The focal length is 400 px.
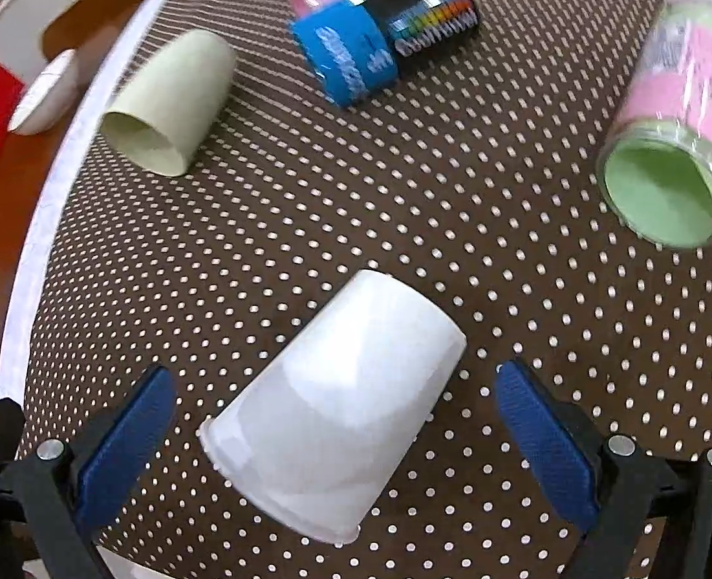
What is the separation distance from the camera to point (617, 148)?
0.130 metres

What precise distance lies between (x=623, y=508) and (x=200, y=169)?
301 mm

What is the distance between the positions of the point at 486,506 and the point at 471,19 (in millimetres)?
256

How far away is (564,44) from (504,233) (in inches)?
6.05

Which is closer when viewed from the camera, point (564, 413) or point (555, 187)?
point (564, 413)

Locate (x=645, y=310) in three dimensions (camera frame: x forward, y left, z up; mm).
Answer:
(147, -132, -13)

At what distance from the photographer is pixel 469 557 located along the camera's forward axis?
13.7 centimetres

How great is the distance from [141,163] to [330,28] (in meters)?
0.189

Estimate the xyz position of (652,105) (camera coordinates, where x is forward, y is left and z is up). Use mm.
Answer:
(116, -122, 70)

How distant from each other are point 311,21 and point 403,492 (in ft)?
0.809

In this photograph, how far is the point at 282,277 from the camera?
21.5 centimetres

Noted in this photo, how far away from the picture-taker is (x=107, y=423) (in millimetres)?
74

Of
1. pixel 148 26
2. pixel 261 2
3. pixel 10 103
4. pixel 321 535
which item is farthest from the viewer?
pixel 10 103

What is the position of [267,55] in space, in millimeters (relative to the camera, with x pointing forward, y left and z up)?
(296, 75, 200)

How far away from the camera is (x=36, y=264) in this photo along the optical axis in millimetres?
321

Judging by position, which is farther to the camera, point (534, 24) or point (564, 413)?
point (534, 24)

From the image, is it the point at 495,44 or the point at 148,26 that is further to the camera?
the point at 148,26

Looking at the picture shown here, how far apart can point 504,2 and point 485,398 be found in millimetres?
280

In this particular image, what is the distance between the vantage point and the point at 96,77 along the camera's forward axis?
44.6cm

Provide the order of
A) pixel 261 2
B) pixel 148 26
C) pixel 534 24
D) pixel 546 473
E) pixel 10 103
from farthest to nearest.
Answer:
1. pixel 10 103
2. pixel 148 26
3. pixel 261 2
4. pixel 534 24
5. pixel 546 473

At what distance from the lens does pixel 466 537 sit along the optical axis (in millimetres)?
142

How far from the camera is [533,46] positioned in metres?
0.212

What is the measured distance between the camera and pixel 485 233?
0.186 m
